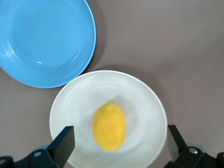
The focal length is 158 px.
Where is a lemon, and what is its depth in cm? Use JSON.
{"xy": [108, 126], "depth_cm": 25.7}
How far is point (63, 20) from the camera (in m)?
0.282
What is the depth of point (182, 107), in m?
0.315
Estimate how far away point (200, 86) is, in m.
0.306
